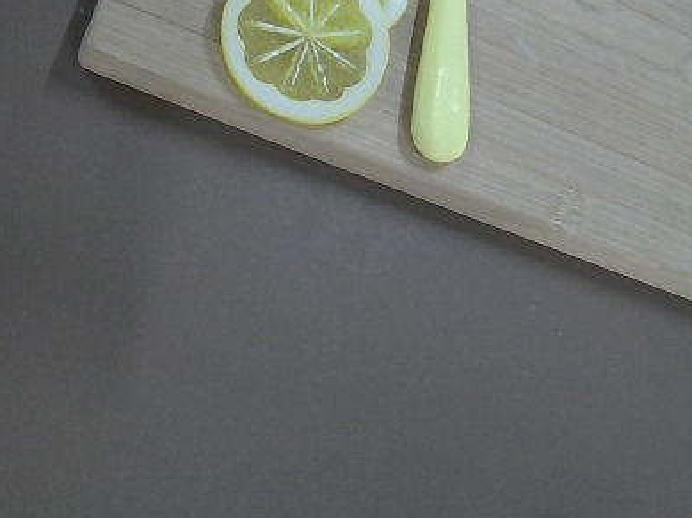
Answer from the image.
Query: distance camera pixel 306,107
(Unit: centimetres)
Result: about 27.7 cm
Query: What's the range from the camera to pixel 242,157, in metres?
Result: about 0.289 m
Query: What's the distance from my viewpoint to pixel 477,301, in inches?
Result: about 12.4 in
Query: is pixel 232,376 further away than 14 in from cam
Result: no
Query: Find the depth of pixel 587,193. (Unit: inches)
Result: about 12.8 in
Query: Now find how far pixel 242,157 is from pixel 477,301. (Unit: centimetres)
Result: about 10.3 cm
